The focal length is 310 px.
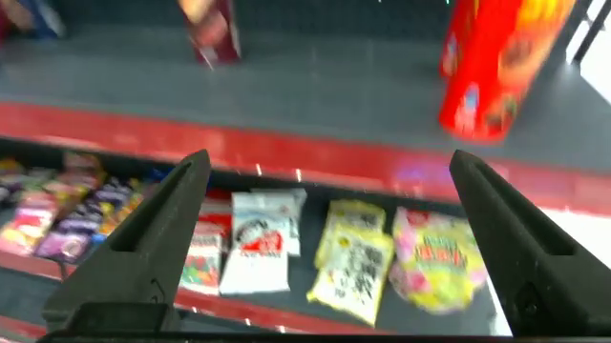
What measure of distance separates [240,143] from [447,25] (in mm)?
376

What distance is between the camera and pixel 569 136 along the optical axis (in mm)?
309

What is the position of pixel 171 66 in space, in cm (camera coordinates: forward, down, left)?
(46.6, -16.1, 20.2)

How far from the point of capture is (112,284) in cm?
6.8

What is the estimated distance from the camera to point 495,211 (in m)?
0.095

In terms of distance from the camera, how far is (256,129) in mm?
331

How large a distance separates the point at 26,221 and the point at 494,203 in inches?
39.58

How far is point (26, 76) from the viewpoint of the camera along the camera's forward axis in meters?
0.449

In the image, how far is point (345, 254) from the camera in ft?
2.194

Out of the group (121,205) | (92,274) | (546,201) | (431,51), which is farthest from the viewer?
(121,205)

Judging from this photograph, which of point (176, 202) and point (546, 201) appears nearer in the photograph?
point (176, 202)

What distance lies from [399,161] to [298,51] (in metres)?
0.289

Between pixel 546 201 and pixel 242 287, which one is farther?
pixel 242 287

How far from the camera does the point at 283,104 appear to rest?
0.369m

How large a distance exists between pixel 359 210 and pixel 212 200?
14.18 inches

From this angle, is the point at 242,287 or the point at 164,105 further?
the point at 242,287

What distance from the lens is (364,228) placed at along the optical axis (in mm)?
717

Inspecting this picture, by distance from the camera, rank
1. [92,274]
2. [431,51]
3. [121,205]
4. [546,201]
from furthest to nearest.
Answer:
[121,205] → [431,51] → [546,201] → [92,274]

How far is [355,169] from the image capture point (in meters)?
0.294

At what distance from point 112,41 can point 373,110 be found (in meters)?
0.489

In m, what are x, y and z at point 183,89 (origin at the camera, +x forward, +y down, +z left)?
(0.410, -0.111, 0.161)

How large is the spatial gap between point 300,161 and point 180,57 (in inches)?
12.47

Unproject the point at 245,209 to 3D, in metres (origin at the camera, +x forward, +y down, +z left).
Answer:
(0.722, 0.083, 0.139)
